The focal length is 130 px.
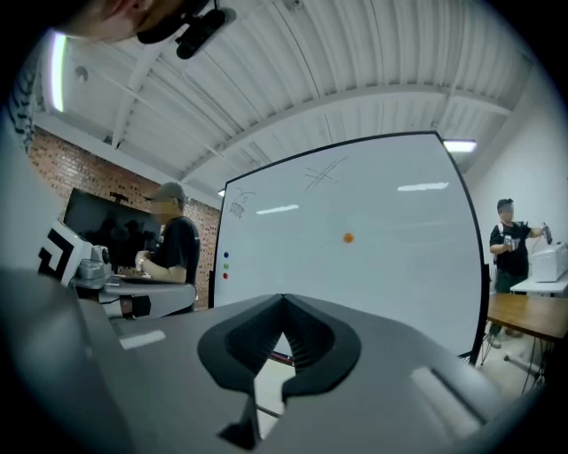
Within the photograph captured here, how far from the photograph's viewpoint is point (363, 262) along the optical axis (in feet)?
1.277

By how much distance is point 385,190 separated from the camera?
16.11 inches

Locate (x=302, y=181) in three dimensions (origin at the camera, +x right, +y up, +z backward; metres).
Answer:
(0.077, 0.198, -0.579)

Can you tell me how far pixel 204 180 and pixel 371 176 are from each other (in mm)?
3103

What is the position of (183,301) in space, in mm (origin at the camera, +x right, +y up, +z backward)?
(-119, -89, -122)

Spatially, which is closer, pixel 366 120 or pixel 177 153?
pixel 366 120

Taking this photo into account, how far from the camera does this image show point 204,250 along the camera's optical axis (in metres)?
2.619

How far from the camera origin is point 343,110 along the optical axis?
1429mm

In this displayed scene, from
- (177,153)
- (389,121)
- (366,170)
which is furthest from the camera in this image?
(177,153)

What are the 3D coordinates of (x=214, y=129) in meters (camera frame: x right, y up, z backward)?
(-1.044, 1.433, -1.595)

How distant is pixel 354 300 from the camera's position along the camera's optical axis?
1.210 ft

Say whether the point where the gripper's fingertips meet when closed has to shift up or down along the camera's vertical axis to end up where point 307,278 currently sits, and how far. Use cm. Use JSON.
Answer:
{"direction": "down", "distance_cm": 13.7}

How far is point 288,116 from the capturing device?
53.40 inches

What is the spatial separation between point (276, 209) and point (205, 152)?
7.461 ft

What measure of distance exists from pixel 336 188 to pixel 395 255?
31.9 centimetres

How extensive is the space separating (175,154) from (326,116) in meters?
2.627

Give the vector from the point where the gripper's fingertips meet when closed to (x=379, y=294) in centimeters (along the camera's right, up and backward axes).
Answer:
(29.9, -16.1, -23.1)

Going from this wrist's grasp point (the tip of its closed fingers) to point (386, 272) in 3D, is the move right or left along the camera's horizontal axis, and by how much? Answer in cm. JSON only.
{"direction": "right", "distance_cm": 32.3}

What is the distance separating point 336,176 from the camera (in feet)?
1.676

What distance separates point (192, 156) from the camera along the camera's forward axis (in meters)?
2.002

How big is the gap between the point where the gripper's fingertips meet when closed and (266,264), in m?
0.460

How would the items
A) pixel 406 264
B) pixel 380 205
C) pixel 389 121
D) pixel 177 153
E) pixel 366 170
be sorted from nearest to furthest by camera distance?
pixel 406 264 < pixel 380 205 < pixel 366 170 < pixel 389 121 < pixel 177 153

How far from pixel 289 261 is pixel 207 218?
2944mm

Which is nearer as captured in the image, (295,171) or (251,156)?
(295,171)

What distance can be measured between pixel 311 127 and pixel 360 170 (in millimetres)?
1763

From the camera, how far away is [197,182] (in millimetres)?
2591

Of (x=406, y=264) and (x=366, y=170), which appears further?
(x=366, y=170)
